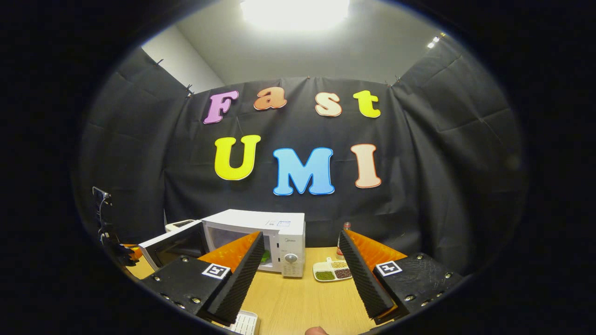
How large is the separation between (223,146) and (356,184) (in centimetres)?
87.2

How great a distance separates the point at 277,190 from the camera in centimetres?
81.9

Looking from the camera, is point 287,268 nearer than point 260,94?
Yes

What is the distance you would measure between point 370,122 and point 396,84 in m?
0.551

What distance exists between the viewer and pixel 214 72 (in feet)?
5.761

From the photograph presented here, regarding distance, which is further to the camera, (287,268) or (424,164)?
(424,164)

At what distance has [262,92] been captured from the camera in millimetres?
959

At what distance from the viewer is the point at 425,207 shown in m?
0.649

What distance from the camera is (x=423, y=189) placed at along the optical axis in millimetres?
689

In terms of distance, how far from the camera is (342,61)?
1580mm

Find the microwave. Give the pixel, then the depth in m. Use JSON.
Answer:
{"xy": [260, 218], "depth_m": 0.612}

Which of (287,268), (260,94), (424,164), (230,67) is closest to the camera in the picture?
(287,268)

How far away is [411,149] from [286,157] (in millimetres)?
835

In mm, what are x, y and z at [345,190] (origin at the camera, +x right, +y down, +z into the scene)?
(261, 128, 808)

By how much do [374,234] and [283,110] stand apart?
105.6cm

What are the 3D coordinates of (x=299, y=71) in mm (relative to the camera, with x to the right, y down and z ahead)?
(1, -1877, 1983)

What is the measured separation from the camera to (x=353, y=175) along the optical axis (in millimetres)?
823

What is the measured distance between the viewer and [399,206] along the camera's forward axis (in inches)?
29.67

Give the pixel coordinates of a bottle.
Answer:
[346,228]
